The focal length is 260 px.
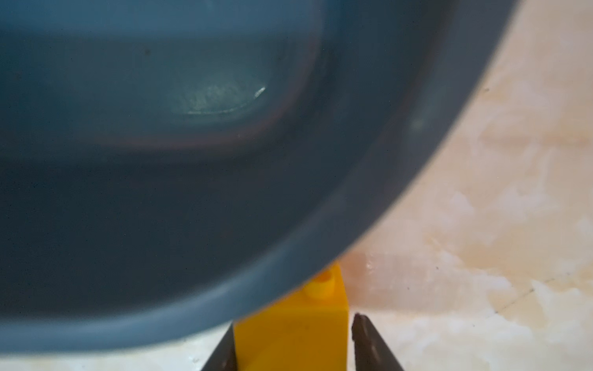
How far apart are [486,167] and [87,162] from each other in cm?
13.1

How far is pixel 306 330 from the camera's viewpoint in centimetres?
7.3

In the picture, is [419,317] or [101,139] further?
[419,317]

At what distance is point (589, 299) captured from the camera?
0.343 feet

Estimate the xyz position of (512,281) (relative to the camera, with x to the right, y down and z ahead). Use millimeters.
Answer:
(85, 35, 103)

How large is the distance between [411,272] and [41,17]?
0.147m

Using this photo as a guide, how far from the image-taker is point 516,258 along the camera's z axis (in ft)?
0.330

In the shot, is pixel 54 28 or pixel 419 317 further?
pixel 419 317

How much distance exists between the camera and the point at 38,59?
83 millimetres

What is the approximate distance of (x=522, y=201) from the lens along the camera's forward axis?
0.310ft

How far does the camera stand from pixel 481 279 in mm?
103

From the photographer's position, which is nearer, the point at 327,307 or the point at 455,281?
the point at 327,307

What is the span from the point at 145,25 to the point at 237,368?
9.9 cm

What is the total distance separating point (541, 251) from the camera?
0.100 meters

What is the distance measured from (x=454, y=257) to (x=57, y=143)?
0.471 feet

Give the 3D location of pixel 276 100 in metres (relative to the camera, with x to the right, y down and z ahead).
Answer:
(-0.006, -0.025, 0.082)

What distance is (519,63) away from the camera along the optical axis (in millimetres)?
83

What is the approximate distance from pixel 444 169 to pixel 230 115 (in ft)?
0.246

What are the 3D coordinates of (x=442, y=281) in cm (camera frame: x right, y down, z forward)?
(5.8, 3.5, 10.4)

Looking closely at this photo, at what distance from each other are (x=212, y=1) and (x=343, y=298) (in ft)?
0.292

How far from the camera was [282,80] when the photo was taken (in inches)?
3.21
